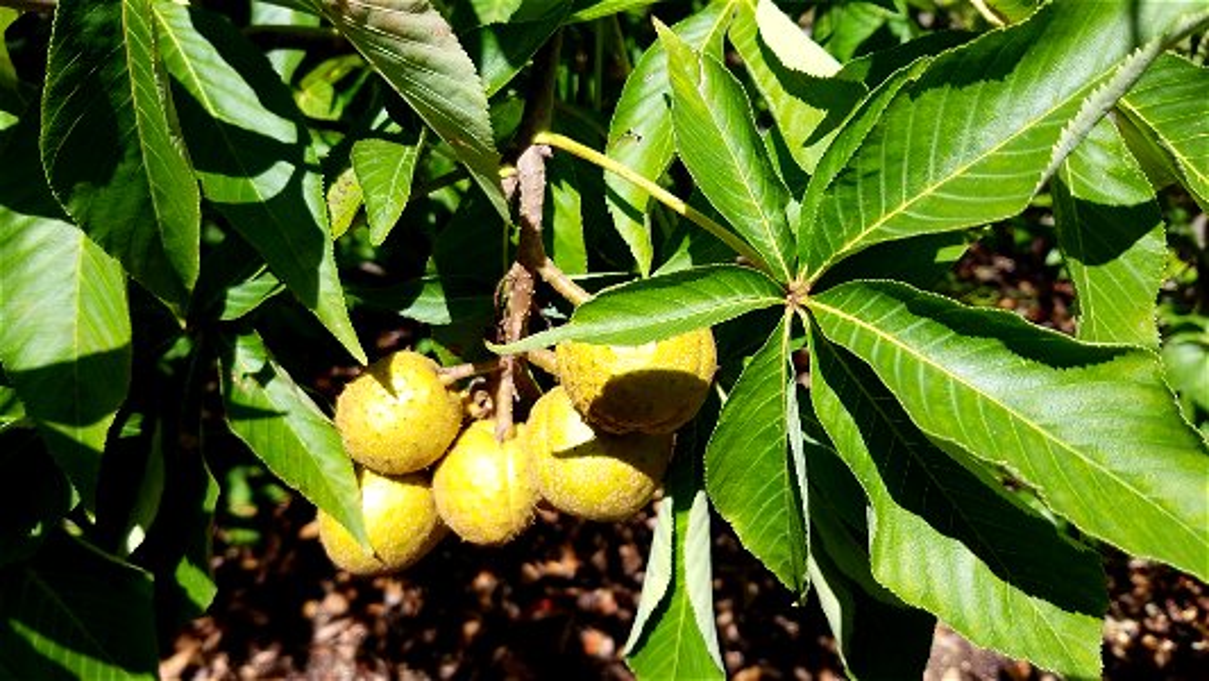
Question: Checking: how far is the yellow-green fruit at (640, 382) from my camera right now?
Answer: About 43.3 cm.

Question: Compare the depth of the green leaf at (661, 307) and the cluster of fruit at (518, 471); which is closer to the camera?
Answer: The green leaf.

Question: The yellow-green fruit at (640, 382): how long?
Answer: About 3.9 cm.

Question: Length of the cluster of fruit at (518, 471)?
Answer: About 11.5 cm.

